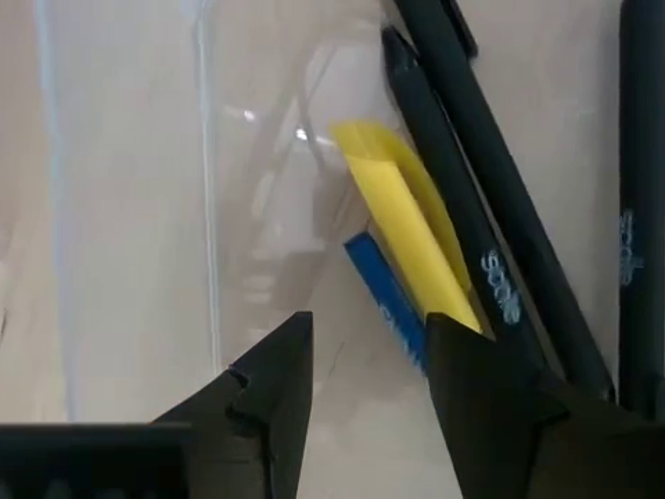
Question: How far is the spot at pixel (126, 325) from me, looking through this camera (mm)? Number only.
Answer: 135

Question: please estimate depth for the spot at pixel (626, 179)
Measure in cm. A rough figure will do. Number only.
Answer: 12

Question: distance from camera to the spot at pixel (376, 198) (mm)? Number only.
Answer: 112

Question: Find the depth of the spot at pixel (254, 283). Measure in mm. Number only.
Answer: 131

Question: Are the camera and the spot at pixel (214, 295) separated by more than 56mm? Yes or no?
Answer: Yes

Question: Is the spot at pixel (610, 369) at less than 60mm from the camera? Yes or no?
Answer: No

